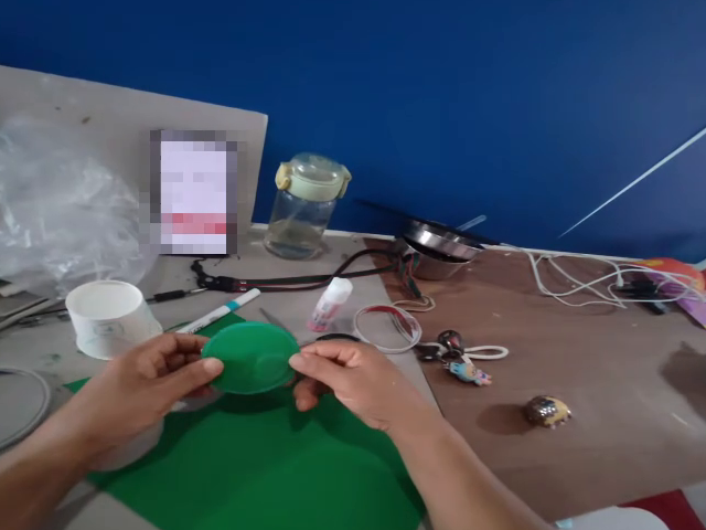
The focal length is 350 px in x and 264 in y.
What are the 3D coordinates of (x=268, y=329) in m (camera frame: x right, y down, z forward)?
(-0.065, 0.065, 0.258)

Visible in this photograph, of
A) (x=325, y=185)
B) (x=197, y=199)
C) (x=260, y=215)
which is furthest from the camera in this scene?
(x=197, y=199)

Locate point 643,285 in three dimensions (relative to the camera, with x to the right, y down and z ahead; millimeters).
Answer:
(574, 61, 738)

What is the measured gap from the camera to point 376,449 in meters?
0.289

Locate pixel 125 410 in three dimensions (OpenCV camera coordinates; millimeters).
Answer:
(-134, 114, 184)

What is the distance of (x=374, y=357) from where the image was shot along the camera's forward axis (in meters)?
0.258

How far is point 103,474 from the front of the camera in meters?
0.213

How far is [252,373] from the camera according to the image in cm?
25.0

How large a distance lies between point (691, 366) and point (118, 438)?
780 mm

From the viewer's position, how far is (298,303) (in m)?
0.415

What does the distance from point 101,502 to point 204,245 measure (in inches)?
13.25

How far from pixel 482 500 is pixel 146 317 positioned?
31.8 cm

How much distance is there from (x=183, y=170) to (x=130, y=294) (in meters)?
0.593

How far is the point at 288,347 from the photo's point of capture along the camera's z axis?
261mm

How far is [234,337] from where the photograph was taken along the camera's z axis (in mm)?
250

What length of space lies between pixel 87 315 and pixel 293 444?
0.706ft

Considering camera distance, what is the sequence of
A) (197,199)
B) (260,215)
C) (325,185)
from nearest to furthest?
1. (325,185)
2. (260,215)
3. (197,199)

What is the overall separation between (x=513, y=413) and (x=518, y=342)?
5.31 inches

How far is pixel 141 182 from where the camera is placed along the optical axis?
36.3 cm

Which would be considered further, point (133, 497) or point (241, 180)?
point (241, 180)

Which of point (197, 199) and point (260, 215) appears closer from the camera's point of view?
point (260, 215)

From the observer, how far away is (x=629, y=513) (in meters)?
1.001

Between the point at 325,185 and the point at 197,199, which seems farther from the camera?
the point at 197,199
